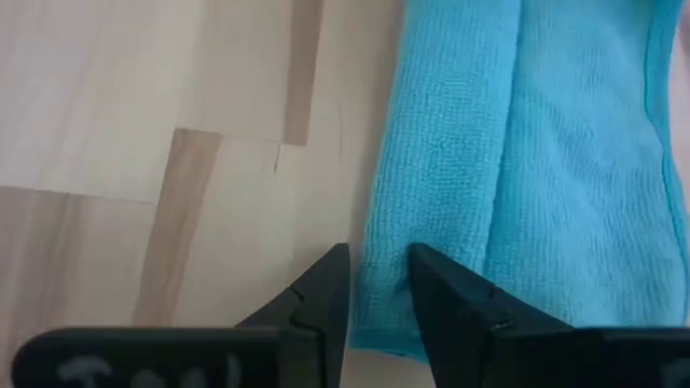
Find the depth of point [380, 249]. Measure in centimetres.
10.4 cm
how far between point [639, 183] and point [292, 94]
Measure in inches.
5.1 in
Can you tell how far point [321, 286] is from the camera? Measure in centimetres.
7.4 cm
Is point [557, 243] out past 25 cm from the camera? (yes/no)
no
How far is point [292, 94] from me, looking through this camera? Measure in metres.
0.124 m
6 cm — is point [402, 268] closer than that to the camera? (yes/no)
no
